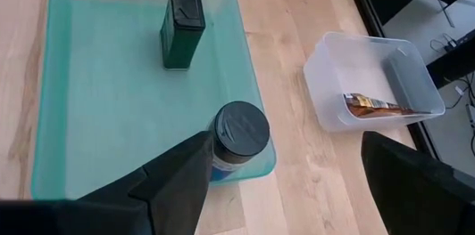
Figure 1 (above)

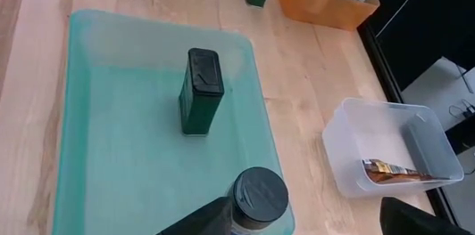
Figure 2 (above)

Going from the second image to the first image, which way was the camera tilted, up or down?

Down.

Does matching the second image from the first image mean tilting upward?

Yes.

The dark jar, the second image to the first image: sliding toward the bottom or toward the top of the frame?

Toward the top.

